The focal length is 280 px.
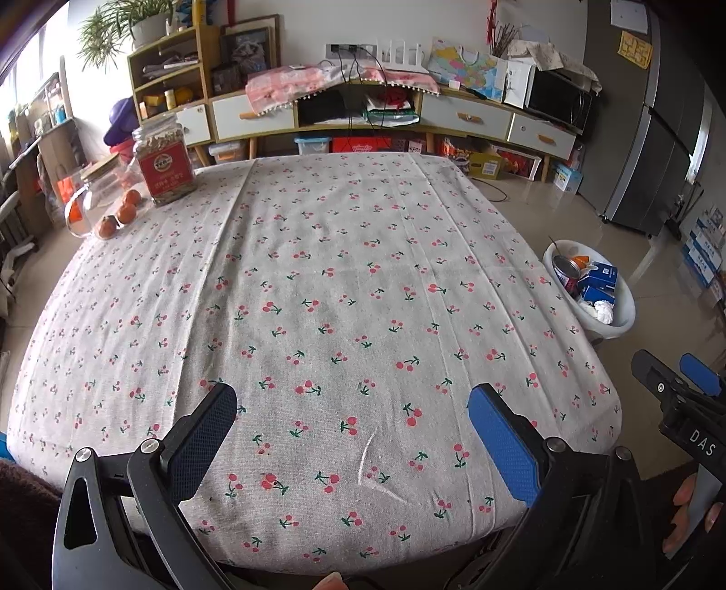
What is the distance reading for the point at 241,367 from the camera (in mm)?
204

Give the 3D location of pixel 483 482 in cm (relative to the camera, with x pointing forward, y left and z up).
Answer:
(14.8, -8.8, -12.1)

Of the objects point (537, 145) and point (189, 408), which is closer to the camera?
point (189, 408)

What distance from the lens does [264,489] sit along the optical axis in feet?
0.480

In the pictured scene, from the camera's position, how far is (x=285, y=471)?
156 millimetres

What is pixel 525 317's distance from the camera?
0.242 metres

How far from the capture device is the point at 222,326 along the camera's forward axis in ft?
0.749

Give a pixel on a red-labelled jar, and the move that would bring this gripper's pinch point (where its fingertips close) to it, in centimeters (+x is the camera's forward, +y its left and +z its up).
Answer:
(164, 161), offset (19.5, 30.6, 26.7)

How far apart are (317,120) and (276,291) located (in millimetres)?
1125

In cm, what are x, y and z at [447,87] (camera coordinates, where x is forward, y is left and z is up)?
(94.9, -43.4, 102.2)

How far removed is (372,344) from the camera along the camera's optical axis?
22.2cm

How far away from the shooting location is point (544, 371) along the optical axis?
0.202m

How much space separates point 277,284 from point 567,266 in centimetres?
39.3

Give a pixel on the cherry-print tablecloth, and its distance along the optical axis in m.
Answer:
[327,282], 0.265 m

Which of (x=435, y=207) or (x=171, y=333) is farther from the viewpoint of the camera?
(x=435, y=207)

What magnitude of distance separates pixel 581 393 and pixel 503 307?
0.395 ft

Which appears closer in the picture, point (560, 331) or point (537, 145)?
point (560, 331)

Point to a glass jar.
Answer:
(97, 191)

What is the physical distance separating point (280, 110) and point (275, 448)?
1226mm

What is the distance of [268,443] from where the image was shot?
168mm
